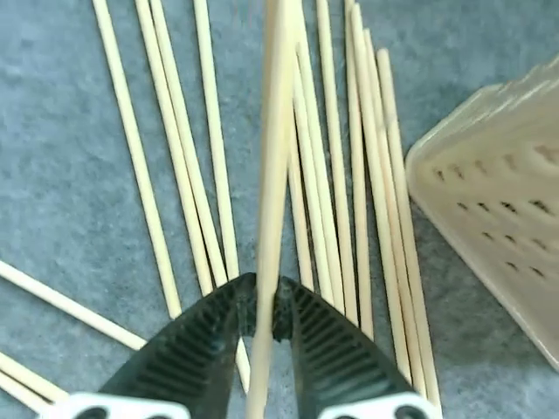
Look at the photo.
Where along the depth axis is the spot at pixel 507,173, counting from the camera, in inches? 4.6 in
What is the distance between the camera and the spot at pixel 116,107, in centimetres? 18.6 cm
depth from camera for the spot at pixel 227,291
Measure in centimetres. 11.4 cm
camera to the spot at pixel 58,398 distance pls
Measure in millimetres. 179 mm
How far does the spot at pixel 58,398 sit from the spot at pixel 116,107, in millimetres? 136 mm
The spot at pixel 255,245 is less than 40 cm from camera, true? yes
